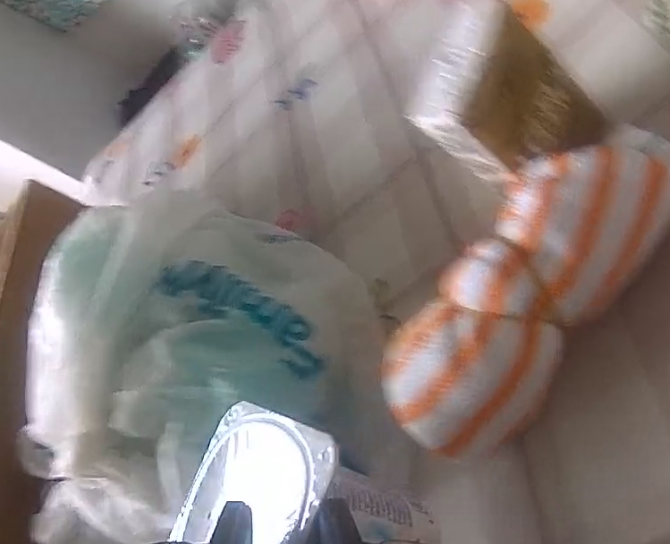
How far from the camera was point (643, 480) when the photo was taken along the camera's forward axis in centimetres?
18.4

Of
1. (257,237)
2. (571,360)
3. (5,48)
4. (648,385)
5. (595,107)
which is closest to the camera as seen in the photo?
(648,385)

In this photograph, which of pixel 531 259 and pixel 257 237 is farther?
pixel 257 237

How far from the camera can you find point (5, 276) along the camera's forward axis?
418 mm

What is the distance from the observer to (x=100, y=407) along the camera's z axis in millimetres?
271

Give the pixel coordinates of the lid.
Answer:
[261,481]

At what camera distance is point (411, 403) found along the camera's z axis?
21.2cm

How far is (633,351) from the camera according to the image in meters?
0.206

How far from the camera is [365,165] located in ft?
1.204

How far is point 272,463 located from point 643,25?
0.805 ft

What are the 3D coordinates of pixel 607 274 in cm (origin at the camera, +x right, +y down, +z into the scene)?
(8.6, -0.1, 20.0)

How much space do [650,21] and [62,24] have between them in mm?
2028

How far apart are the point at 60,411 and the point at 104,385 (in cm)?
2.3

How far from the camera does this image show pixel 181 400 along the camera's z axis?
0.254m

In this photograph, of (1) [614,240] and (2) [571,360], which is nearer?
(1) [614,240]

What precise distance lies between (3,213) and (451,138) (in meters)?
1.823

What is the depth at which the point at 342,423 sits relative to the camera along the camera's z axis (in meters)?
0.268

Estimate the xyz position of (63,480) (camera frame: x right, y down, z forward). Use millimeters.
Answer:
(-119, 90, 268)
